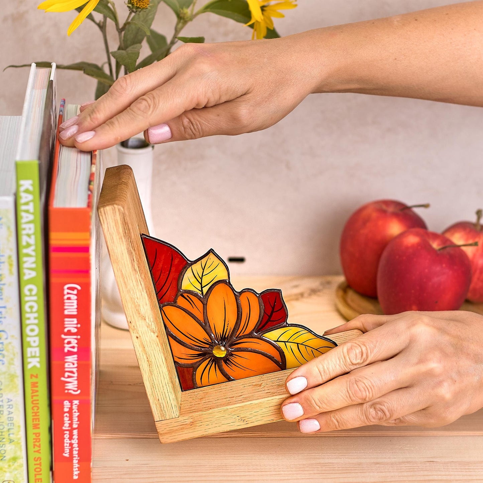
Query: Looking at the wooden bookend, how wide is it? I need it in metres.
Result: 0.135 metres
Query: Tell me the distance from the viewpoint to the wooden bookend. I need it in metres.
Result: 0.482 metres
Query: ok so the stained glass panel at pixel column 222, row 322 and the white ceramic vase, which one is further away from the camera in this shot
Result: the white ceramic vase
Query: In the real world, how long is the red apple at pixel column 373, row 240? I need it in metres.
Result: 0.081 metres
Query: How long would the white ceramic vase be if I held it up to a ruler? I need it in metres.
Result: 0.144 metres
